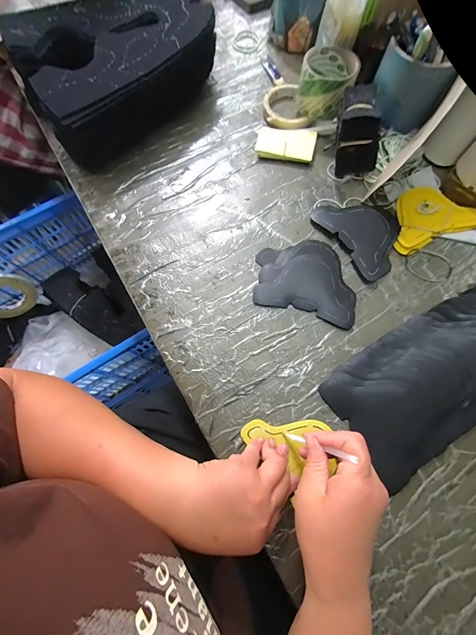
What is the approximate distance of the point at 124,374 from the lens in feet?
2.33

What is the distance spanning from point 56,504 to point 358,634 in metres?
0.24

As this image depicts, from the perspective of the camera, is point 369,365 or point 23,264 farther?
point 23,264

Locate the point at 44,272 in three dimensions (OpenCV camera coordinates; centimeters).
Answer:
(-53.8, -12.7, 78.2)

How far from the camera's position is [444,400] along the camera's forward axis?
325 mm

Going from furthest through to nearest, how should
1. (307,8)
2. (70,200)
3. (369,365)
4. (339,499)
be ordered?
(70,200) → (307,8) → (369,365) → (339,499)

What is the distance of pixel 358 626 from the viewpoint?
8.34 inches

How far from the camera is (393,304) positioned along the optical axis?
0.38 m

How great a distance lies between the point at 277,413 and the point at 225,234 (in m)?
0.26

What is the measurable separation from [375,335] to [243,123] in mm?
416

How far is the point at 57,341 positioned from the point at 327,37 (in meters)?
0.88

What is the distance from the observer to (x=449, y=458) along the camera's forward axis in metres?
0.32

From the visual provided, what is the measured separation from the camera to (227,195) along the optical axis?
0.44m

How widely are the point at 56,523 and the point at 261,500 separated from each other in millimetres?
157

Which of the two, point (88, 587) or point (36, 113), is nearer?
point (88, 587)

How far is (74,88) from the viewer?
1.236 ft

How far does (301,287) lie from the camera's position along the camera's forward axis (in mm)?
386

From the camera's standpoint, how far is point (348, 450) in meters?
0.24

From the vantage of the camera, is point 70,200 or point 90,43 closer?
point 90,43

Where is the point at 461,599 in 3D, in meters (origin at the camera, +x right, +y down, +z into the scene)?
(0.223, 0.281, 0.280)

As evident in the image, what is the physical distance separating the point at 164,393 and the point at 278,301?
221mm

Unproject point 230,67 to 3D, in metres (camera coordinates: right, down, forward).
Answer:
(-0.015, -0.479, 0.538)

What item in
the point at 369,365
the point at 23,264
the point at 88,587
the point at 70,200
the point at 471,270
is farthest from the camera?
the point at 23,264
